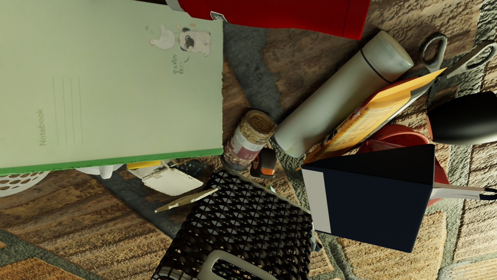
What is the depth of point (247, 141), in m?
0.574
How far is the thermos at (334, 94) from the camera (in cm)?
54.5
